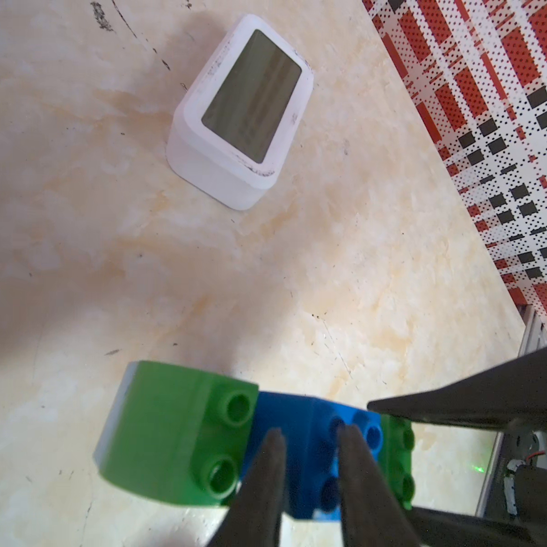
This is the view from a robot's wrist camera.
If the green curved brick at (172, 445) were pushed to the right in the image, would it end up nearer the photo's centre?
yes
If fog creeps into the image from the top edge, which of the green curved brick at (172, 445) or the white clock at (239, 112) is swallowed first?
the white clock
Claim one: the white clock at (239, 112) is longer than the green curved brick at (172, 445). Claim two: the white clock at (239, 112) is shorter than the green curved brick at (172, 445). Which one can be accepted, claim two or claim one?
claim one
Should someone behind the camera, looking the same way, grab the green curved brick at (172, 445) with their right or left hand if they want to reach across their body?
right
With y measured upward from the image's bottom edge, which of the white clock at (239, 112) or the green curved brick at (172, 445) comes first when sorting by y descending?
the white clock
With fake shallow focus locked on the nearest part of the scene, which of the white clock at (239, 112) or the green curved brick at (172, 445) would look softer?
the white clock
